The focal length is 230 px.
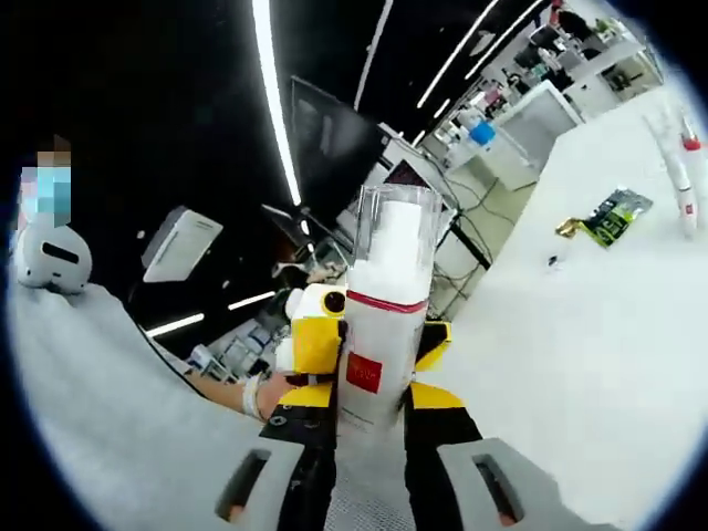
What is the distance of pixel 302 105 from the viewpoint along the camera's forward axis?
0.552 m

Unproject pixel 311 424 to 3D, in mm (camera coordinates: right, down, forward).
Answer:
(-19, 50, 67)

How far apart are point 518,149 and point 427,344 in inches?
51.53

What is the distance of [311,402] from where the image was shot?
8.1cm

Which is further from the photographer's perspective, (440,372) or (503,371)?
(440,372)

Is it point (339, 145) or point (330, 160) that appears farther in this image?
point (330, 160)

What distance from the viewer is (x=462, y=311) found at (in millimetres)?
521

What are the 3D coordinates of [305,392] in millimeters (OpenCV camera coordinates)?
(-27, 49, 90)

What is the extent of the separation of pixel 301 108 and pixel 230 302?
534.2 cm

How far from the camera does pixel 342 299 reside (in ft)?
0.701

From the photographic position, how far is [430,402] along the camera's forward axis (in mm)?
84

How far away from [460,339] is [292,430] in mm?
456

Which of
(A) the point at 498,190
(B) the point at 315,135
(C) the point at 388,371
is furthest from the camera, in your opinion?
(A) the point at 498,190

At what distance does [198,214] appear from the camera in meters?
1.944

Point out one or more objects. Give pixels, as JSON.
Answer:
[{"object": "packet", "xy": [611, 216]}]

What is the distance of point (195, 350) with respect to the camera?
13.075ft

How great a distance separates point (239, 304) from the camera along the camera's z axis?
16.014ft

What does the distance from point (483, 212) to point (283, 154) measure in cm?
286.0
